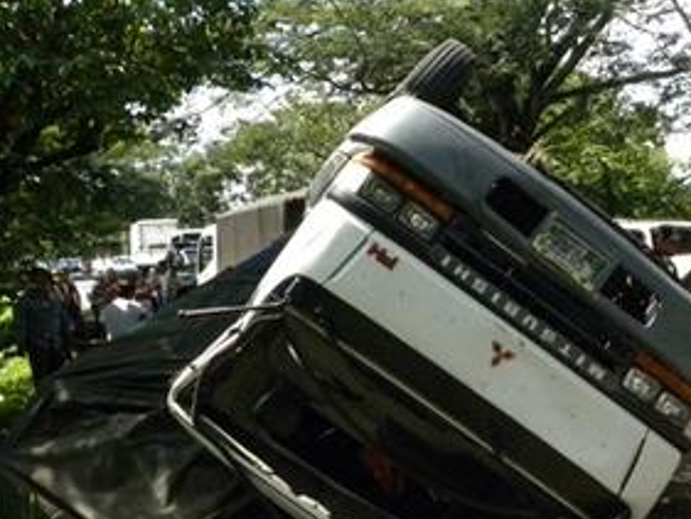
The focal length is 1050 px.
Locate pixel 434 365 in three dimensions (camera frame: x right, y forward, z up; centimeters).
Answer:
(35, 416, -42)

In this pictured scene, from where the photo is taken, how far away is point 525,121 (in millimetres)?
18899

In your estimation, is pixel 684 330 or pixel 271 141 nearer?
pixel 684 330

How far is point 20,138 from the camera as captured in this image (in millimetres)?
7901

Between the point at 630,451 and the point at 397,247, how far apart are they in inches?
49.0

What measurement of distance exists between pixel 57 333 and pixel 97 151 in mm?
3202

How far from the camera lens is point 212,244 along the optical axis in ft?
78.6

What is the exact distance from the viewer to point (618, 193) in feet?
76.9

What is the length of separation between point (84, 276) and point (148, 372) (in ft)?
102

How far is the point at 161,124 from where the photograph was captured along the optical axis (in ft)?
28.4

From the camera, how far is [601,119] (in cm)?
2223

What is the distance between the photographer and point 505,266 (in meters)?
4.20

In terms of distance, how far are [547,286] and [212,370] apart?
150cm

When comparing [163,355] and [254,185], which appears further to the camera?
[254,185]

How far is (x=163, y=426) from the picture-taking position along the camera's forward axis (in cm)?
558

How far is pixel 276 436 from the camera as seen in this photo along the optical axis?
214 inches

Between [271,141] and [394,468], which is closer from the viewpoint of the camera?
[394,468]

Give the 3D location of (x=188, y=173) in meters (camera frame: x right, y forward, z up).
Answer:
(-8.66, 60.22, 4.77)

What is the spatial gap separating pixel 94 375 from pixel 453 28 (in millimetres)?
12243

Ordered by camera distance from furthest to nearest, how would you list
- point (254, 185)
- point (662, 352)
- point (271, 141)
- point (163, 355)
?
point (254, 185) → point (271, 141) → point (163, 355) → point (662, 352)

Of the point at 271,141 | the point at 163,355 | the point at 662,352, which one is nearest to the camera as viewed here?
the point at 662,352

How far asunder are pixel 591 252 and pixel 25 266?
17.5 ft

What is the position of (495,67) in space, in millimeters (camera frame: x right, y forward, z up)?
(2463, 17166, 3138)
